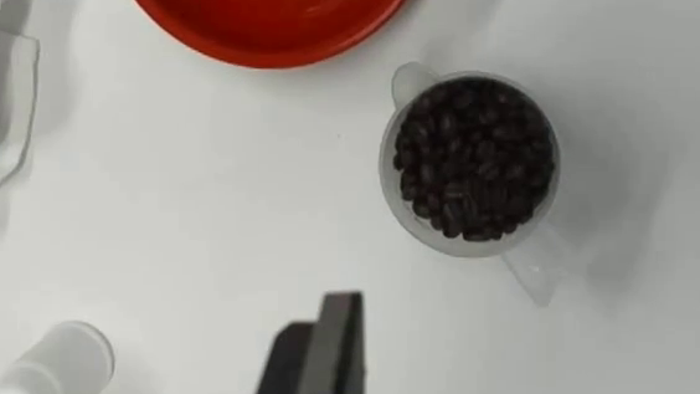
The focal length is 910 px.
From the viewpoint of this photo, the point at (56, 240) is 53.4 cm away.
The camera sees the point at (24, 26) at a depth of 51.3 cm.
The estimated depth of the point at (586, 41) from the camera is 46.4 cm.
Along the camera's viewing axis, the point at (488, 344) is 50.6 cm out.
The point at (351, 265) has a depth from the camera of 50.9 cm.
The z-distance from the camera to the point at (80, 173) is 52.3 cm.
